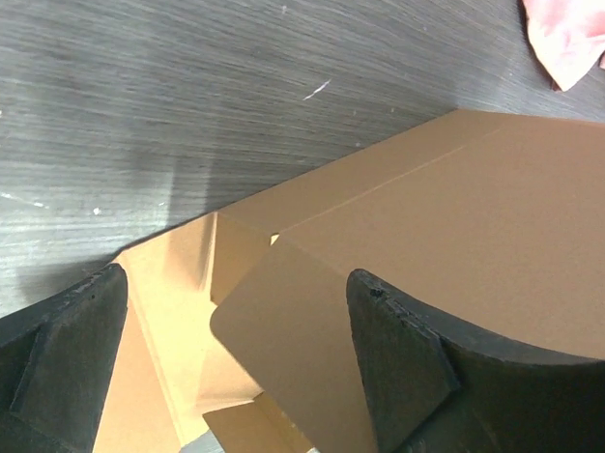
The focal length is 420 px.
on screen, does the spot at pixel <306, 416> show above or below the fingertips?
below
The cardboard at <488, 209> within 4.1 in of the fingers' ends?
no
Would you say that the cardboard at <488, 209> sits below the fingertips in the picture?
no
